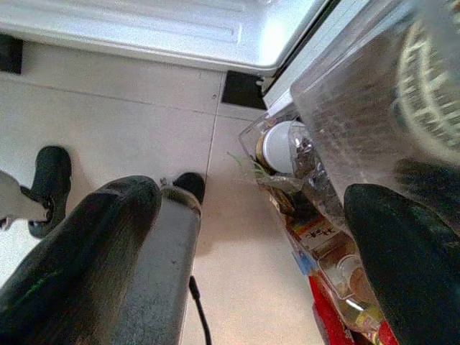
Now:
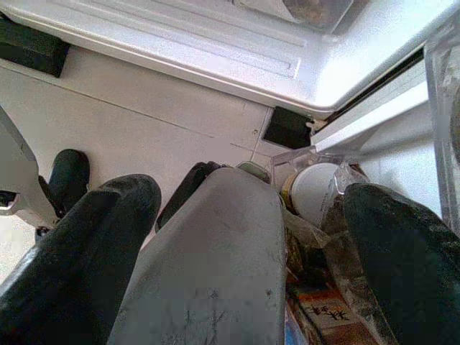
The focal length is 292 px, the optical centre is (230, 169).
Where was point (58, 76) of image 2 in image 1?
[19, 73]
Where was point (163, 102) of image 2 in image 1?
[126, 83]
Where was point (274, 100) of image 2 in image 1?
[225, 66]
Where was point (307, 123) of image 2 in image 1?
[257, 82]
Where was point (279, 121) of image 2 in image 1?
[233, 83]
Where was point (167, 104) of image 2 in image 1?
[129, 84]
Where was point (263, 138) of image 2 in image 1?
[222, 101]
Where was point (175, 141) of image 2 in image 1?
[144, 117]
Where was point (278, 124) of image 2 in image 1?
[233, 87]
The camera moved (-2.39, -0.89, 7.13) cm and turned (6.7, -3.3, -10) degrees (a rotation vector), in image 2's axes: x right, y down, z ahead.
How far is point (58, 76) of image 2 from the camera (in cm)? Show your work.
In image 1: (19, 73)
Lens distortion: small
Corrected for the turn = (19, 73) rotated by (-6.7, 3.3, 10) degrees = (66, 81)
Shift in x = 66 - 58 = 8 px, too small to triangulate
Depth ~ 57.2 cm
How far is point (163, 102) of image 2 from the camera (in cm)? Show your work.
In image 1: (126, 83)
Lens distortion: small
Corrected for the turn = (126, 83) rotated by (-6.7, 3.3, 10) degrees = (160, 106)
Shift in y = 106 - 102 = 4 px, too small to triangulate
Depth ~ 57.3 cm
